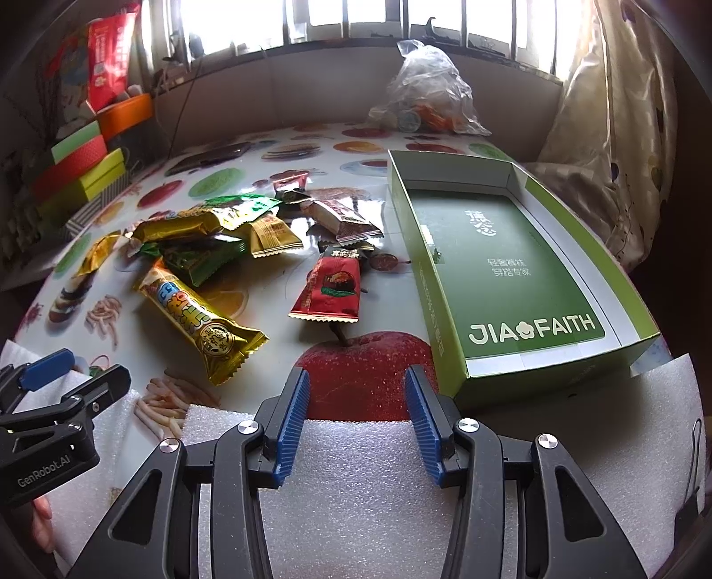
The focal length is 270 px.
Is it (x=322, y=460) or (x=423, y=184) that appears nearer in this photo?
(x=322, y=460)

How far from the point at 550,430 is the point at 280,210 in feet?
0.865

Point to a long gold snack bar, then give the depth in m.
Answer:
[200,330], 0.125 m

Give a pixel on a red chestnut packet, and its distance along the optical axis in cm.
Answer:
(332, 290), 15.5 cm

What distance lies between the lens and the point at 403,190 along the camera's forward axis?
0.593ft

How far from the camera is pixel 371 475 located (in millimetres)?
94

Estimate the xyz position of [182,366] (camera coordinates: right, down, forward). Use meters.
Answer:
(-0.101, 0.037, 0.135)

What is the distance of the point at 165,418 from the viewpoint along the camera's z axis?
114 mm

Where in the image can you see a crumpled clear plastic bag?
[427, 89]

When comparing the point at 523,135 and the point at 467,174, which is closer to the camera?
the point at 467,174

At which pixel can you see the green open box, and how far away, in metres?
(512, 267), 0.175 metres

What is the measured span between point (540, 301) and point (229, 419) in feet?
0.637

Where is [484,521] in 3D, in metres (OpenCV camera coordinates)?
(0.028, 0.047, 0.041)

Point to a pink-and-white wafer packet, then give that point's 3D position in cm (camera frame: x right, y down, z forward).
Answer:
(341, 216), at (-1.0, -6.2, 19.0)

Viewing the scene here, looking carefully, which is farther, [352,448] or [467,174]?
[467,174]

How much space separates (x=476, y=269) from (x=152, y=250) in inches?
10.65

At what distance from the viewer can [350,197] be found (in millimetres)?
253

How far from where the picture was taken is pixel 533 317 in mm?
144

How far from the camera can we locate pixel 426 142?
0.405 meters

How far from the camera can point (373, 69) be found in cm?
45.7

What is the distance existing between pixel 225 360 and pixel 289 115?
0.636 m

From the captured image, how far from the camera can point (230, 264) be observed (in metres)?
0.191
